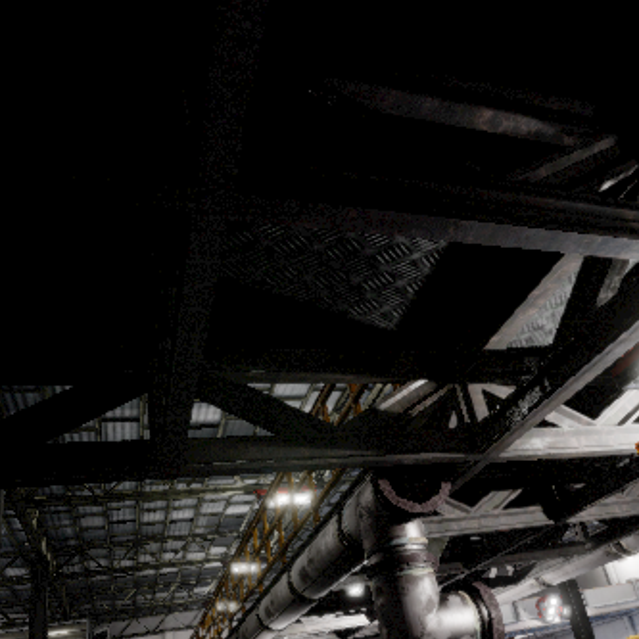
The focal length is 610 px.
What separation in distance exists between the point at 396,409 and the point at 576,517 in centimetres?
355

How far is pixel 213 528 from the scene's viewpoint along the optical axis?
23.0 metres

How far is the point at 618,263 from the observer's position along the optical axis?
9.61 feet

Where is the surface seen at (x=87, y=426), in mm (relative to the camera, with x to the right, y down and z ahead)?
(-5416, 2666, 14876)

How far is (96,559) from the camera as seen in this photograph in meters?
23.8

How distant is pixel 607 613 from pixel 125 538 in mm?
24176

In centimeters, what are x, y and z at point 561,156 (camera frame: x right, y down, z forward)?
(95, -61, 242)

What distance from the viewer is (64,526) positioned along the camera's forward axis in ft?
65.9

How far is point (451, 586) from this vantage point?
31.1 ft

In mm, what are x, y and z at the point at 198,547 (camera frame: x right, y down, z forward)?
(-4950, 9587, 24846)

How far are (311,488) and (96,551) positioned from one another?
1857 cm

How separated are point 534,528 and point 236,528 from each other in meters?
18.9

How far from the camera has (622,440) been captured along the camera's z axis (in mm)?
4397

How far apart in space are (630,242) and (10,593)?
30129 millimetres

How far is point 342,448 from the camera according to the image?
3.70 m

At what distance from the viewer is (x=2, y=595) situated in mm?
25960

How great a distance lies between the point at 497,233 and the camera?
208cm
